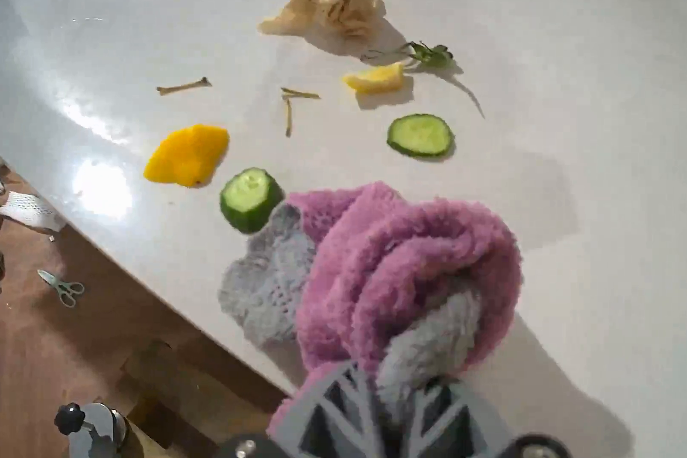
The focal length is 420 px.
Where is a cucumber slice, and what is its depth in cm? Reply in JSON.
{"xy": [252, 194], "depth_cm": 16.8}
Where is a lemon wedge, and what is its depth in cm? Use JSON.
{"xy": [381, 80], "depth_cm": 21.2}
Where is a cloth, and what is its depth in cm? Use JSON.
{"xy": [407, 292], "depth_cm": 9.6}
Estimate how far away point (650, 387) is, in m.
0.139
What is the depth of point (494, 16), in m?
0.266
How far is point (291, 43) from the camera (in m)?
0.238
